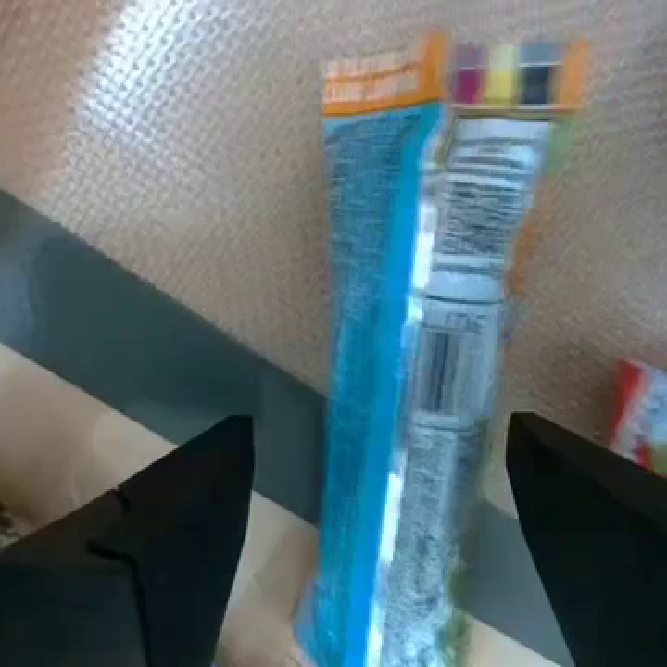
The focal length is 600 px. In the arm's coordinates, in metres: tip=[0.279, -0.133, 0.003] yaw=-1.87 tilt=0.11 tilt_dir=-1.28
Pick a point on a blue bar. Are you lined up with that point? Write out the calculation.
Blue bar: at (419, 352)
Where the gripper would land: (386, 444)
Gap right in the picture ~ 0.004 m
Gap up in the picture ~ 0.020 m
Picture right, in the arm's axes = (cos(yaw), sin(yaw)) = (cos(-1.87), sin(-1.87)) = (-0.295, -0.956)
Picture up, in the arm's axes = (-sin(yaw), cos(yaw)) = (0.956, -0.295)
Move = gap right * picture right + gap up * picture up = 0.004 * (-0.295, -0.956) + 0.020 * (0.956, -0.295) = (0.018, -0.010) m
Goal = tip + move = (0.279, -0.133) + (0.018, -0.010) = (0.297, -0.143) m
Length of the move = sqrt(0.018**2 + (-0.010)**2) = 0.021 m
Lined up (within 0.02 m)? 0.021 >= 0.02, so no
